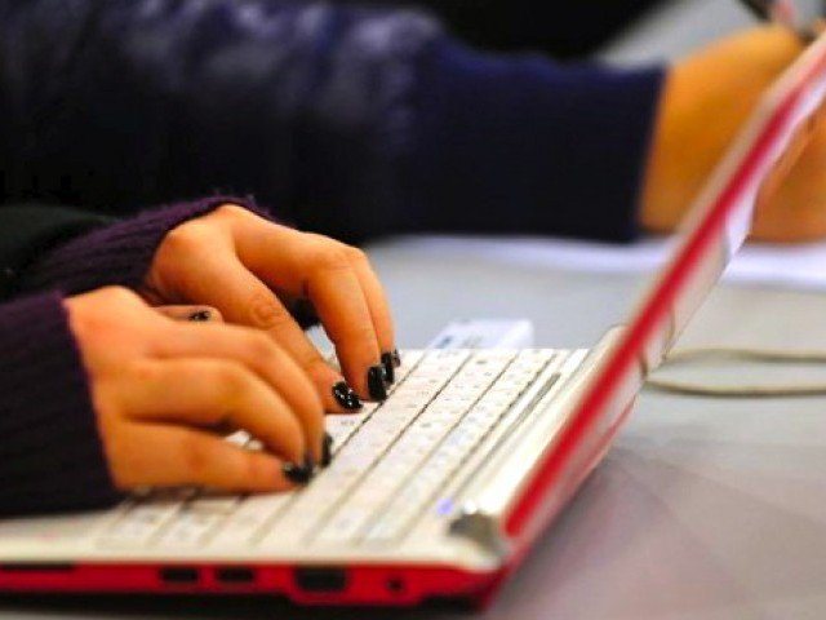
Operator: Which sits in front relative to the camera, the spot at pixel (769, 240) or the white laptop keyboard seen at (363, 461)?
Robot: the white laptop keyboard seen at (363, 461)
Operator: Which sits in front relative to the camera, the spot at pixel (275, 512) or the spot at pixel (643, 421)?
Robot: the spot at pixel (275, 512)
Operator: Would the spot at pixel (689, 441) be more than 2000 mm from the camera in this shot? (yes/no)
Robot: no
